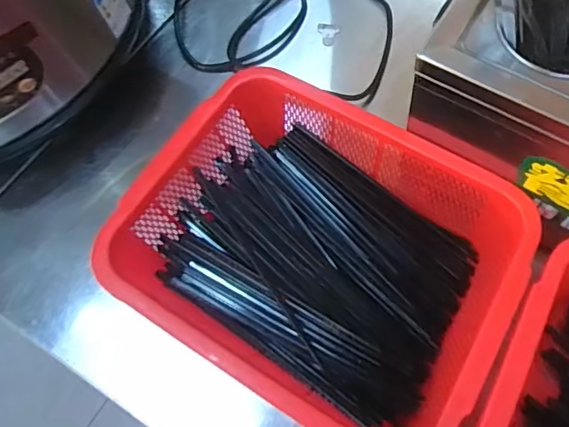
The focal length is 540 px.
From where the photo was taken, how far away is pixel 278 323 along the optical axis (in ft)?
1.65

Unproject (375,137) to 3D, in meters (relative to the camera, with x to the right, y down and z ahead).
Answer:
(0.092, -0.077, 0.530)

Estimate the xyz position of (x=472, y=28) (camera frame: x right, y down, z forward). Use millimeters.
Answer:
(152, -149, 406)

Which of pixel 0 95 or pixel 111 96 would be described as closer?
pixel 0 95

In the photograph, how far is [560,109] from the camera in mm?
391

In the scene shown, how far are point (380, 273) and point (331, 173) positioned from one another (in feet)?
0.39

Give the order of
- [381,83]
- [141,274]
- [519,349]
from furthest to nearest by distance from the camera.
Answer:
1. [381,83]
2. [141,274]
3. [519,349]

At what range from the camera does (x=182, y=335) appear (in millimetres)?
477

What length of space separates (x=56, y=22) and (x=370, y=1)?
1.262 ft

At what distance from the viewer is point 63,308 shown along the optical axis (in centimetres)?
64.9

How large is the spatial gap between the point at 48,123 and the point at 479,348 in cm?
55.8

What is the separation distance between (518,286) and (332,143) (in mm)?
242

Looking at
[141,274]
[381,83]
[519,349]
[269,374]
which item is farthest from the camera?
[381,83]

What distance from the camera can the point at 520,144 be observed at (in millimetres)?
422

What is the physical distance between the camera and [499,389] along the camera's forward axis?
1.378ft

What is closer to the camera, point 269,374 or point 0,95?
point 269,374

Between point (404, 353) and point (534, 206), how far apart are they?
0.587 feet

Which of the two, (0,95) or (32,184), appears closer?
(0,95)

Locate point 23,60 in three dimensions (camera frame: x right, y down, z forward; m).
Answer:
(-0.246, -0.148, 0.539)

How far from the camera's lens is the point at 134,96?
706 millimetres

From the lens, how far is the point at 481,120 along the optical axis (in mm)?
424

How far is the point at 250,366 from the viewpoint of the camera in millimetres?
473

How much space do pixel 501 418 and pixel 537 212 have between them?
17.4 cm
